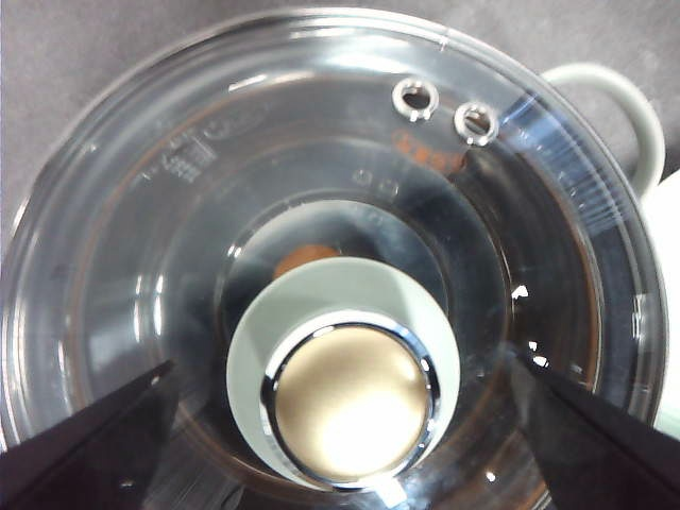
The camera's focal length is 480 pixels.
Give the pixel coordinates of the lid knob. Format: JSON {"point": [346, 389]}
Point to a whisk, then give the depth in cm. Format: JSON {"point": null, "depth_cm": null}
